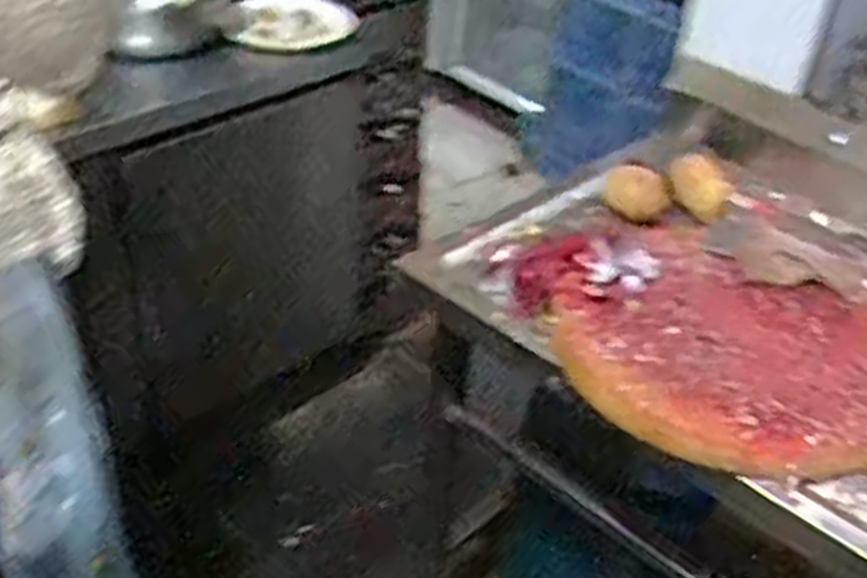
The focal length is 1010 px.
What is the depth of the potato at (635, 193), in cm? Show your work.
Edge pixels: (600, 193), (670, 193)
True size: about 9.5 cm
Size in pixels = 670 - 600 = 70 px
Distance = focal length * true size / size in pixels = 1010 * 9.5 / 70 = 137.1 cm
